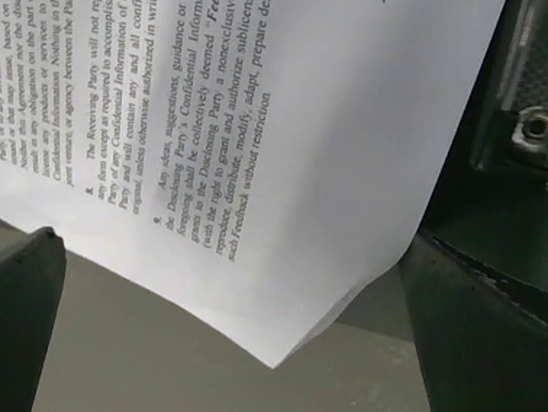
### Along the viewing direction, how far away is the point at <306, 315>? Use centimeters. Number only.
17.8

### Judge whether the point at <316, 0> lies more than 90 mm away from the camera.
Yes.

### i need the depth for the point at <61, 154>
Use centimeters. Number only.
17.8

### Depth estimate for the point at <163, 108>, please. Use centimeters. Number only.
15.8

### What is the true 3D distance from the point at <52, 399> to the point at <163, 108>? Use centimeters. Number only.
16.4

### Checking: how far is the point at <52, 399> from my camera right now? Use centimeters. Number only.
25.5

